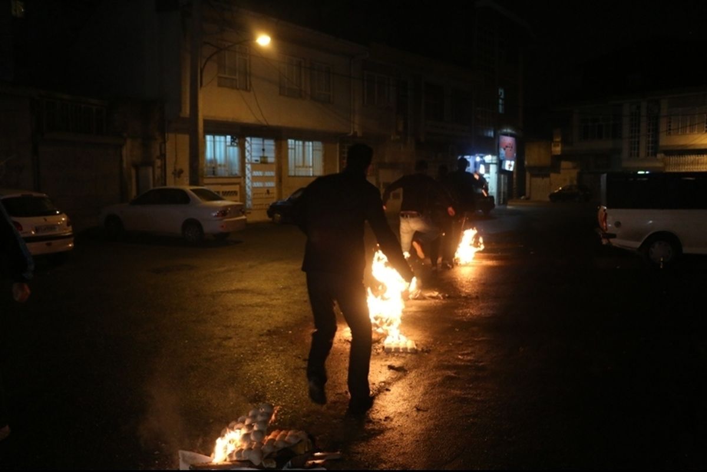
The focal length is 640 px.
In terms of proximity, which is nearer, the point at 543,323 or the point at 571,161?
the point at 543,323

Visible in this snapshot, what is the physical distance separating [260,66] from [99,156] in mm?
7327

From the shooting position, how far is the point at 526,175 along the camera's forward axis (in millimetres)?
58750

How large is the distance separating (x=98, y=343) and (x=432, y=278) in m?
6.05

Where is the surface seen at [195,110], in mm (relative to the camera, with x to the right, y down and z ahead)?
(-4862, -3848, 19797)

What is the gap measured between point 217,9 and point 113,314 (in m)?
16.6

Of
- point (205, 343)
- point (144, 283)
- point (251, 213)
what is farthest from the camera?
point (251, 213)

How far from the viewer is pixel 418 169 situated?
1013 centimetres

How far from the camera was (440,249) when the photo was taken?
12.7m

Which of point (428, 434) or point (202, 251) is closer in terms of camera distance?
point (428, 434)

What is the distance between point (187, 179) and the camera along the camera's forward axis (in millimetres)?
23406

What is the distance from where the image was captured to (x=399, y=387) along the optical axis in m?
5.58

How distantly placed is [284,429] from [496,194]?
1644 inches

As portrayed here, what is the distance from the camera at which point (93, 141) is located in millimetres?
20438

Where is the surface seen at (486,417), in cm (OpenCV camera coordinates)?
(101, 137, 487)

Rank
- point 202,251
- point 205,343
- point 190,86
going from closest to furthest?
point 205,343 < point 202,251 < point 190,86

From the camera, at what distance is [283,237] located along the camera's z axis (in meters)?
19.6

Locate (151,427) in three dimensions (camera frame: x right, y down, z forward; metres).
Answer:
(-1.47, 1.39, 4.69)

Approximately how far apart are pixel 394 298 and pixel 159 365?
2.71m

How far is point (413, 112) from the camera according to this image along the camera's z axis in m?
35.0

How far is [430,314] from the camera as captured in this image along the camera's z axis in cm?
850

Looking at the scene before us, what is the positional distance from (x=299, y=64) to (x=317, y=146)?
3894 mm

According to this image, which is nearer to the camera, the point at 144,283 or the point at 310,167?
the point at 144,283
